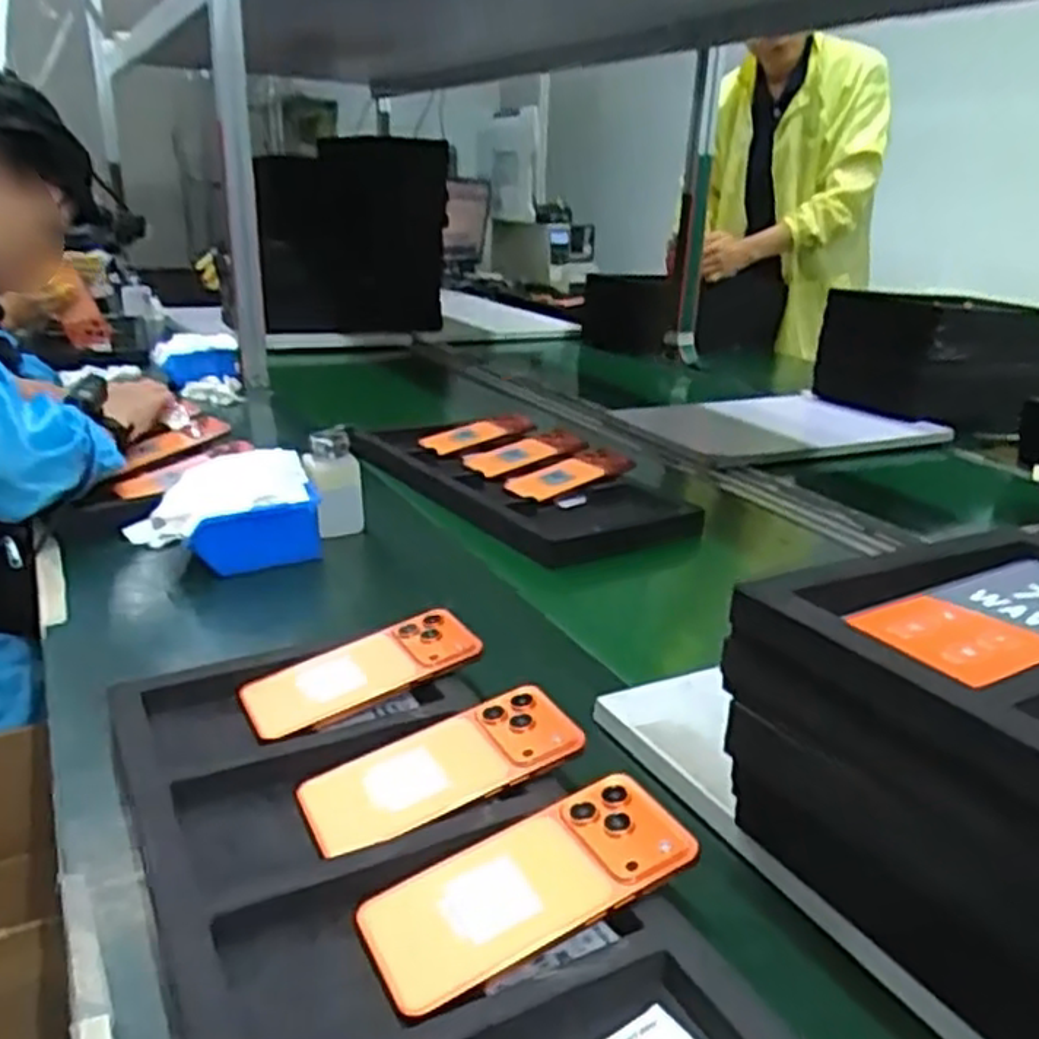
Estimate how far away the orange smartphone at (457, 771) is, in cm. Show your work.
Edge pixels: (308, 831), (569, 717)
True size across the line of sight ≈ 17.1 cm
Apparent size = √((569 - 308)² + (831 - 717)²) = 285 px
Focal length ≈ 900 px
Distance from the camera = focal length · true size / apparent size = 900 · 17.1 / 285 = 54.0 cm
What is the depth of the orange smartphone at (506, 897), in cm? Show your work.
Edge pixels: (375, 971), (664, 810)
True size across the line of sight ≈ 16.6 cm
Apparent size = √((664 - 375)² + (971 - 810)²) = 331 px
Distance from the camera = focal length · true size / apparent size = 900 · 16.6 / 331 = 45.1 cm
